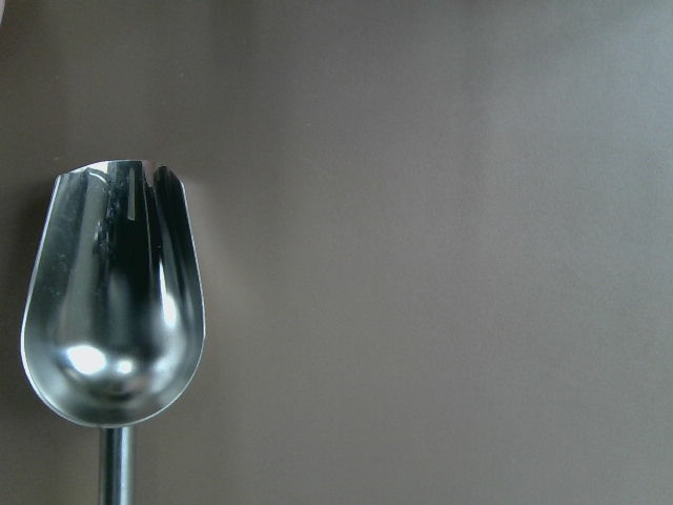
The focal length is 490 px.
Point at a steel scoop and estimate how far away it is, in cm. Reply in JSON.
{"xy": [110, 317], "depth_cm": 27.1}
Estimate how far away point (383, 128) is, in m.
0.29
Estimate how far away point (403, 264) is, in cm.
30.3
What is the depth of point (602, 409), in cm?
32.3
